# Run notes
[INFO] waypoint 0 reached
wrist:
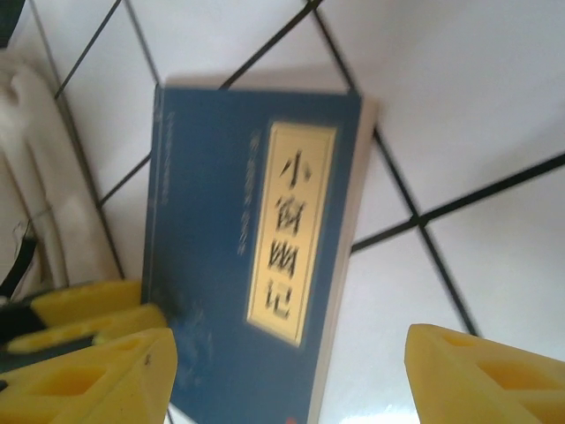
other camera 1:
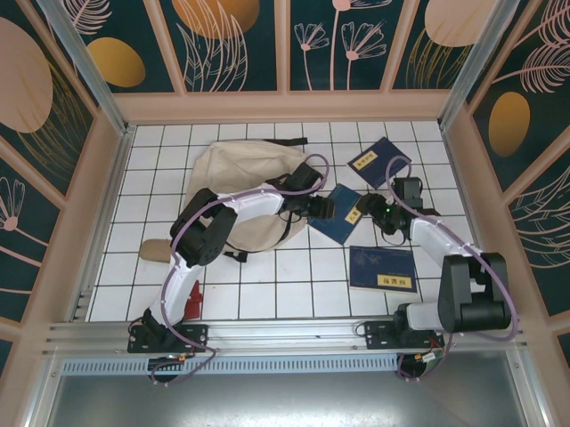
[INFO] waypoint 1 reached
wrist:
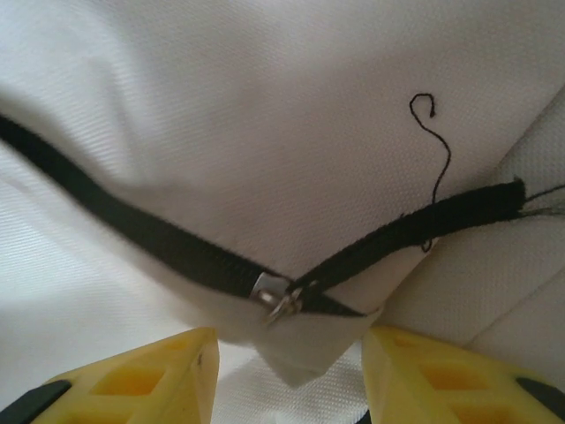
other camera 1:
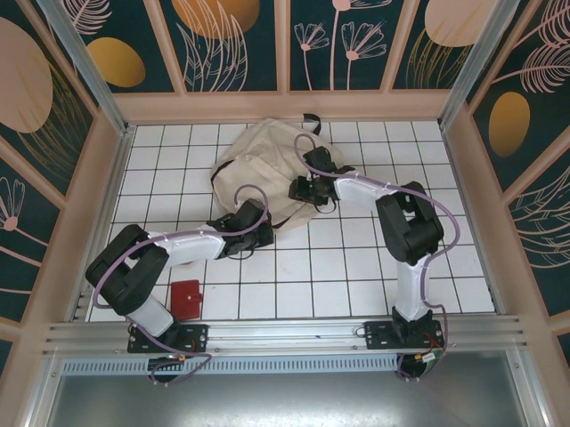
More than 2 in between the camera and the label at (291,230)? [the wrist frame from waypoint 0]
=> Yes
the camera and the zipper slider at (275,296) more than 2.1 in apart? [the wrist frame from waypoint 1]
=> Yes
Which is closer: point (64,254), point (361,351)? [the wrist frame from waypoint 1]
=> That would be point (361,351).
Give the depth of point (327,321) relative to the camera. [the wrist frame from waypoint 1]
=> Point (327,321) sits about 3.7 in away.
